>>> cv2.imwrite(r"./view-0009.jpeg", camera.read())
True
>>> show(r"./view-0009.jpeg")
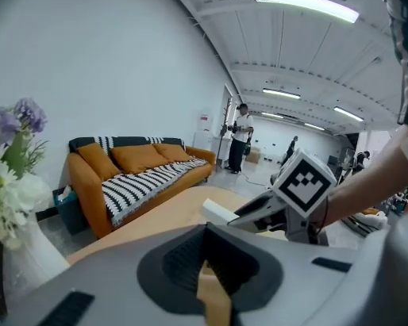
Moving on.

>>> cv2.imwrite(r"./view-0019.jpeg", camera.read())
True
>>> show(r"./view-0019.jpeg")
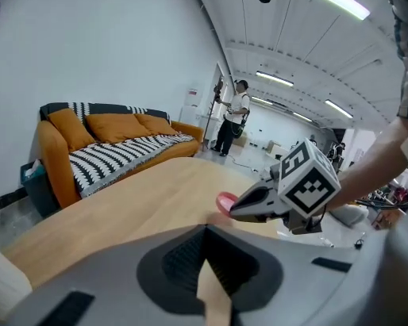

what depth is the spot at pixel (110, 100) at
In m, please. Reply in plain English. Approximately 0.92m.
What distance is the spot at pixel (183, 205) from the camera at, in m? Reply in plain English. Its depth is about 0.32m.
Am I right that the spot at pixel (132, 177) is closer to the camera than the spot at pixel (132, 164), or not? yes
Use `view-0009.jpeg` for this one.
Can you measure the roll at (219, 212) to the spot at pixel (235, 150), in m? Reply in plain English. I'd say 2.69m.
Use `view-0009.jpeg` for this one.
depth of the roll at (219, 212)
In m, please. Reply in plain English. It's 0.24m away.
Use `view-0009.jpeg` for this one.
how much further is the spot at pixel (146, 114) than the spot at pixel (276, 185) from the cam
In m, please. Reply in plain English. The spot at pixel (146, 114) is 1.17m farther back.
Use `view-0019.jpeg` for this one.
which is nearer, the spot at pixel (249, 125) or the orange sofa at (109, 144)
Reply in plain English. The orange sofa at (109, 144) is the nearer one.
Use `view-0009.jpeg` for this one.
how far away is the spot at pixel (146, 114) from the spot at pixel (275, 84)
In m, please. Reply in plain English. 3.94m
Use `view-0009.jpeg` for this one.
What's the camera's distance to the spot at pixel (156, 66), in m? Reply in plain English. About 1.18m from the camera.
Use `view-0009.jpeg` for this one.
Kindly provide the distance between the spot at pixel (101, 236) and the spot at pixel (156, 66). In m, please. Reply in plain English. 1.75m or so.
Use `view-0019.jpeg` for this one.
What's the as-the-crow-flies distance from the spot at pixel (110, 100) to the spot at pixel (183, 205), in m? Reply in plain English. Around 1.26m, point to point.
